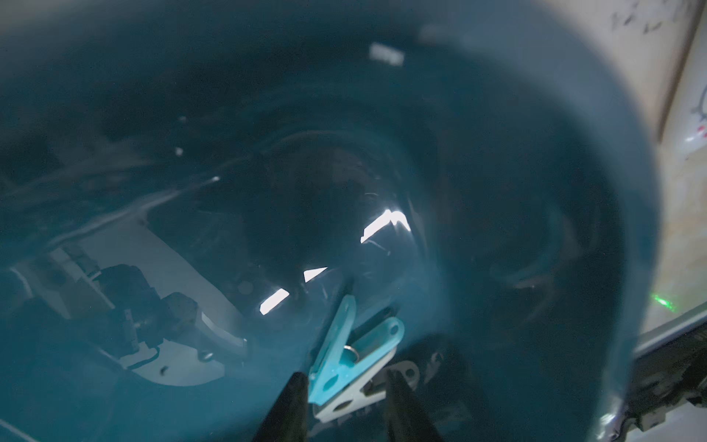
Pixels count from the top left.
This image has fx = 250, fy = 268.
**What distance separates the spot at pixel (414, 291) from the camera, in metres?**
0.116 metres

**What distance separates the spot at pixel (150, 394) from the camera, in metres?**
0.118 metres

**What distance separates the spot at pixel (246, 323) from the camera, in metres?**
0.110 metres

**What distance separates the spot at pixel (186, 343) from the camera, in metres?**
0.110 metres

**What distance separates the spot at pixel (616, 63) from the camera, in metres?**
0.088 metres

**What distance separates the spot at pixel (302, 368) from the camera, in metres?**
0.123 metres

